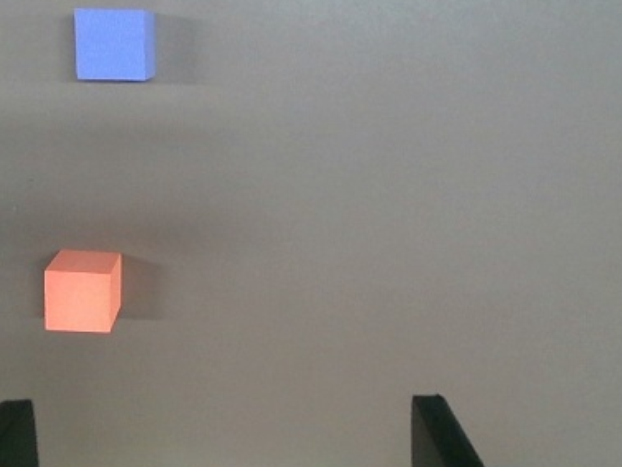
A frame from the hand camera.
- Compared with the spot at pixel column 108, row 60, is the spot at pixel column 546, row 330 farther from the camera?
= Yep
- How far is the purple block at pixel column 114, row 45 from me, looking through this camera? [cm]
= 52.9
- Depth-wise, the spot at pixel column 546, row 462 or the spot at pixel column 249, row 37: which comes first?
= spot at pixel column 249, row 37
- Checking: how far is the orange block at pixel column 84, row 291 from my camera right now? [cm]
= 60.1
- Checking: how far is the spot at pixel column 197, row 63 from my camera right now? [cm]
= 59.8
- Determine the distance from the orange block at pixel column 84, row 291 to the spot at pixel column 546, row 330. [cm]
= 48.7
